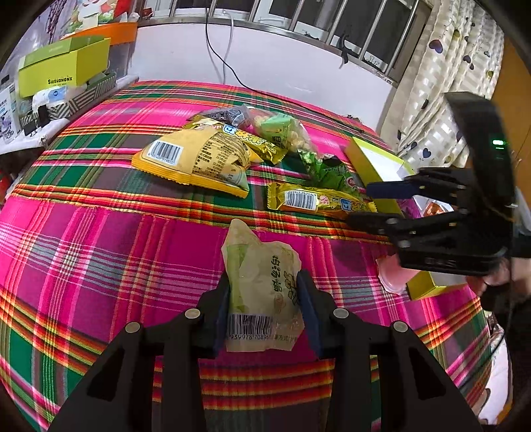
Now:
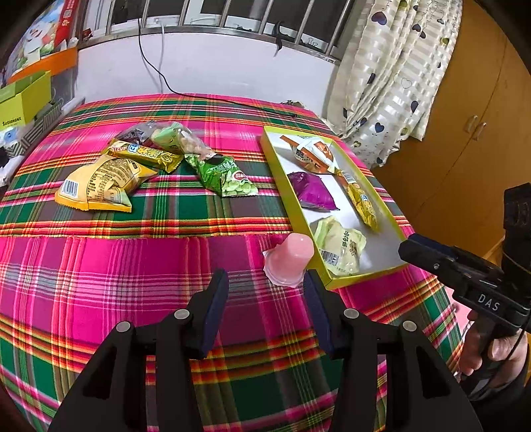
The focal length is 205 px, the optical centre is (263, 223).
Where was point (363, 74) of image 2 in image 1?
[418, 99]
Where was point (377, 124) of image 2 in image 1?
[425, 149]
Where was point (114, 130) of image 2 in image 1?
[189, 109]
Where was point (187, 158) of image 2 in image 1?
[300, 153]
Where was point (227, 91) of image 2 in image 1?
[294, 96]
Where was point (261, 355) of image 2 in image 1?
hidden
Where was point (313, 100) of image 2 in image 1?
[369, 117]
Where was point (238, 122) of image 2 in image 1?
[318, 128]
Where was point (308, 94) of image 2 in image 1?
[365, 111]
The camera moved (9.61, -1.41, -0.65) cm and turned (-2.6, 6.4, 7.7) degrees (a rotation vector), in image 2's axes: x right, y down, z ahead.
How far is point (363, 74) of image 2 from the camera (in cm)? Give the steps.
Match in image 1: (418, 99)
Lens distortion: too large to triangulate
Estimated depth ≈ 56.3 cm
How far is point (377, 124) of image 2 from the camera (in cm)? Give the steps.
Match in image 1: (425, 149)
Lens distortion: too large to triangulate
Estimated depth ≈ 72.4 cm
